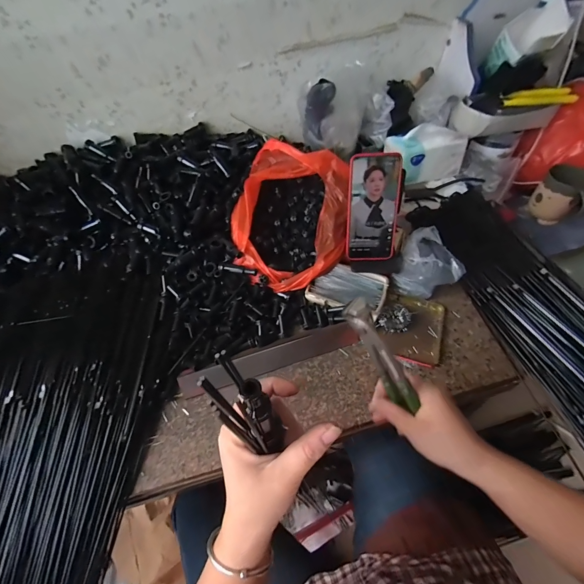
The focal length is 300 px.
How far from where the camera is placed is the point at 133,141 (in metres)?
0.665

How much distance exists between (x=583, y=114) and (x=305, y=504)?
48.51 inches

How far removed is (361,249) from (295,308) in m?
0.148

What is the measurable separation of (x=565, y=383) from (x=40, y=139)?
1012 mm

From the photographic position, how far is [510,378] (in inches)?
17.70

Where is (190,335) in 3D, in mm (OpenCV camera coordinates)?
(-169, 73, 494)

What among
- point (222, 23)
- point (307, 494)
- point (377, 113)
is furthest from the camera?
point (307, 494)

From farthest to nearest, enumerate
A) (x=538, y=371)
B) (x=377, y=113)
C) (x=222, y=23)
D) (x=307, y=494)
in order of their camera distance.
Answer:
(x=307, y=494) > (x=377, y=113) > (x=222, y=23) > (x=538, y=371)

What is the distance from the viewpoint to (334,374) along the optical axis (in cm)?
46.7

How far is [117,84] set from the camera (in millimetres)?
590

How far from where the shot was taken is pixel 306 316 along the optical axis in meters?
0.510

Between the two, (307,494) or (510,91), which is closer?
(510,91)

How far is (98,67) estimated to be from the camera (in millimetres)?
561

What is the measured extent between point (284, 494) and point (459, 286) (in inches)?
18.47

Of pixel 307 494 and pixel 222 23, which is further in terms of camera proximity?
pixel 307 494

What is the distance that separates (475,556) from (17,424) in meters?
0.663

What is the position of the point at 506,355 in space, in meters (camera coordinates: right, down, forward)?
(0.330, 0.099, 0.471)

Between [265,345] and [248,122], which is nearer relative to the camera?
[265,345]

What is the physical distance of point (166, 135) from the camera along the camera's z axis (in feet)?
2.223

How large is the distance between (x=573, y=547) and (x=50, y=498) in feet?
1.769

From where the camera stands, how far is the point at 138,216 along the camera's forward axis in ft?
1.976

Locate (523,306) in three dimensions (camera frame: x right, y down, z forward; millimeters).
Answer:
(355, 23, 472)

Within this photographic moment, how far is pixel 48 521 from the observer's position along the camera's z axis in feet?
1.123
